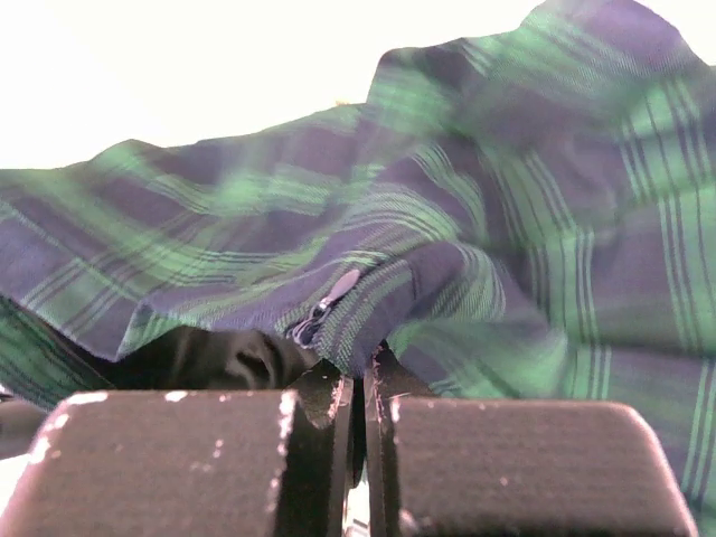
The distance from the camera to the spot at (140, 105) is 511 mm.
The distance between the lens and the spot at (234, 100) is 446 mm.
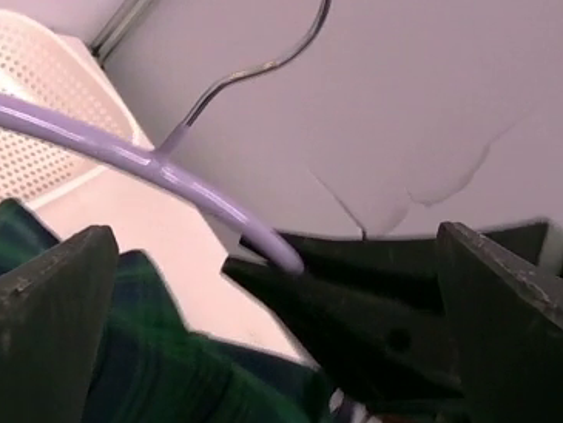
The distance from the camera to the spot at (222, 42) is 935 mm.
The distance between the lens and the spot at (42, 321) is 108 mm.
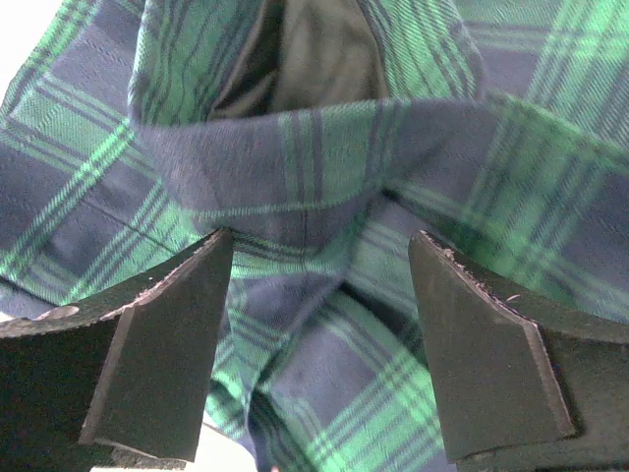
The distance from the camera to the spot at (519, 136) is 150 mm.
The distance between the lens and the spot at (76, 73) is 172 mm.
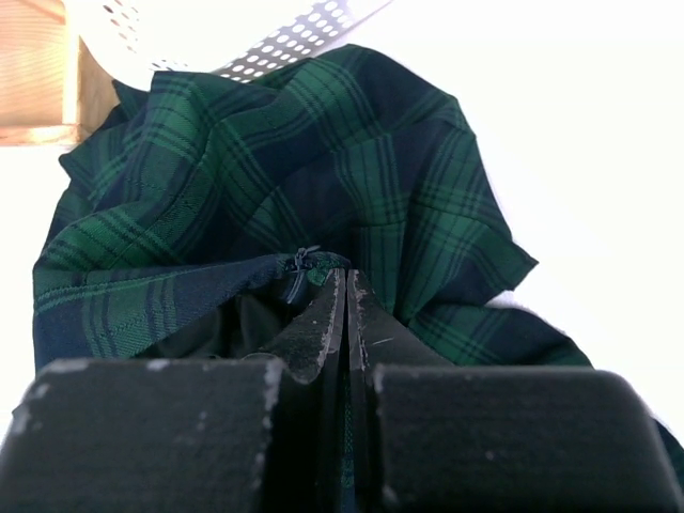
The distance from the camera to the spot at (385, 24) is 300 mm.
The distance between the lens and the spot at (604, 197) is 256 mm.
